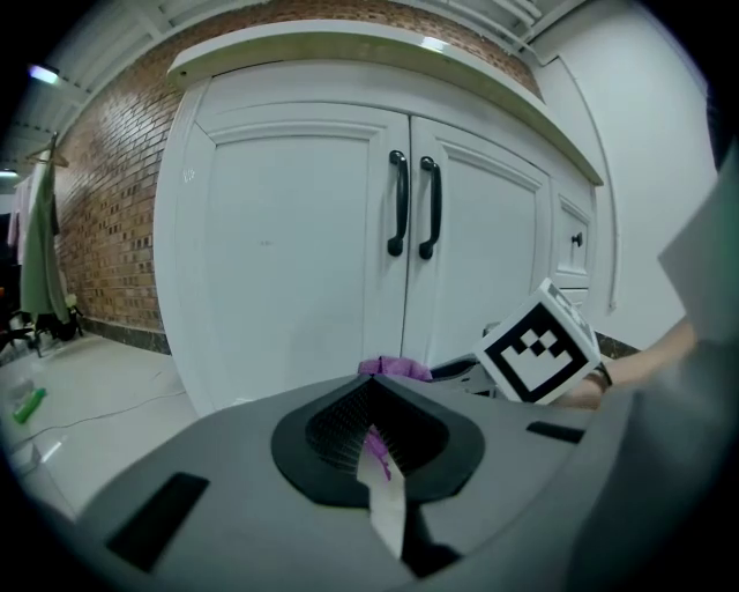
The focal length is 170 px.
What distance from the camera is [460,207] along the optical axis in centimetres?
19.5

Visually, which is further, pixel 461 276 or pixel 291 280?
pixel 461 276

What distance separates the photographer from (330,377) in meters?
0.215

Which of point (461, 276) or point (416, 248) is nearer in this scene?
point (416, 248)

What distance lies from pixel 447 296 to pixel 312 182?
212mm

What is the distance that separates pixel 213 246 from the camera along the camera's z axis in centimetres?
15.8

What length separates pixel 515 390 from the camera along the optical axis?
0.086 m

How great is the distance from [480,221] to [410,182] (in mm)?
111

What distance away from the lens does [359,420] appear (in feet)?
0.299

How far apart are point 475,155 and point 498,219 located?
0.095 m

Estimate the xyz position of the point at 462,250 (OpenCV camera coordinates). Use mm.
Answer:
(119, -54, 207)

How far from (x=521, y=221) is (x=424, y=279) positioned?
20.1cm

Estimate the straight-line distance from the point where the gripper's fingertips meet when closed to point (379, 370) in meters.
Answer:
0.097

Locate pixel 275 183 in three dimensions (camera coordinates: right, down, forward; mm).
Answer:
(-104, -119, 159)

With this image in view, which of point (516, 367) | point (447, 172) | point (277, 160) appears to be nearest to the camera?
point (516, 367)

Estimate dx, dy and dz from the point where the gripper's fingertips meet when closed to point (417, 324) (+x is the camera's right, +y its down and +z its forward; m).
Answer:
(0.052, -0.012, 0.106)

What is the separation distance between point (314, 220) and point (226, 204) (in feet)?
0.352

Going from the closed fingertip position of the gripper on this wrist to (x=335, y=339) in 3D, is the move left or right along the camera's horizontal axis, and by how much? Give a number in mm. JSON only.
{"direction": "left", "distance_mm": 50}

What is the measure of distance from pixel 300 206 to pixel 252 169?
0.076 metres

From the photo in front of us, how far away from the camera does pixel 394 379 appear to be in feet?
0.322

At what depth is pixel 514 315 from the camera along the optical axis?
9.4 centimetres

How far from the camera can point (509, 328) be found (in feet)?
0.310

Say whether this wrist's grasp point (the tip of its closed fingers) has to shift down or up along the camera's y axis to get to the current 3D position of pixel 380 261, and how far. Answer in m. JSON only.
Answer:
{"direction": "up", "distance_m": 0.087}

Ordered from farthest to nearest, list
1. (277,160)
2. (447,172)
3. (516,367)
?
1. (447,172)
2. (277,160)
3. (516,367)

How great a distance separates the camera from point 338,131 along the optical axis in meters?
0.155

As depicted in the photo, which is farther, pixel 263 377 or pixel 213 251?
pixel 263 377

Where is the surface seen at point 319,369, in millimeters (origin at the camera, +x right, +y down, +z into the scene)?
(-66, 100, 210)
